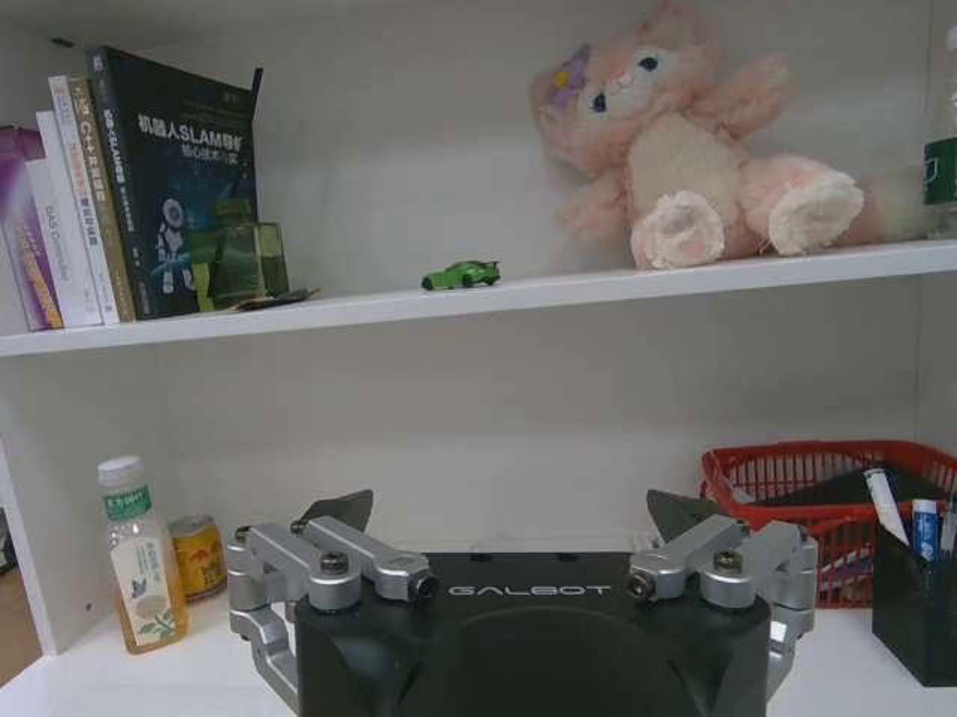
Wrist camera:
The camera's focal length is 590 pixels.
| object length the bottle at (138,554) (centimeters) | 20.4 |
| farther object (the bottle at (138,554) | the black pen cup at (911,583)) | bottle |
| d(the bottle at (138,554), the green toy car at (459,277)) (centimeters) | 43.5 |
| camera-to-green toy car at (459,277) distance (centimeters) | 54.3 |
